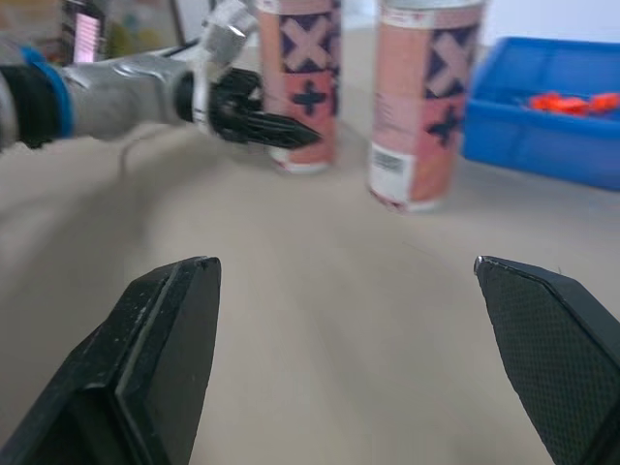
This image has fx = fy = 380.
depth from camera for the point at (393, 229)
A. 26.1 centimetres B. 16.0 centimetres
A
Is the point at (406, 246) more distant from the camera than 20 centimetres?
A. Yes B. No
A
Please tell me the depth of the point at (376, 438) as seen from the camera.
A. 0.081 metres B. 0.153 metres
B
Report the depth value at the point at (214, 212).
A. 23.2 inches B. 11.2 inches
B
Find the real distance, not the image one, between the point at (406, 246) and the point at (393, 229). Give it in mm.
18 millimetres.
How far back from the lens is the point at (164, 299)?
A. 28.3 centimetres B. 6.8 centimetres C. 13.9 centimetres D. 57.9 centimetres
B
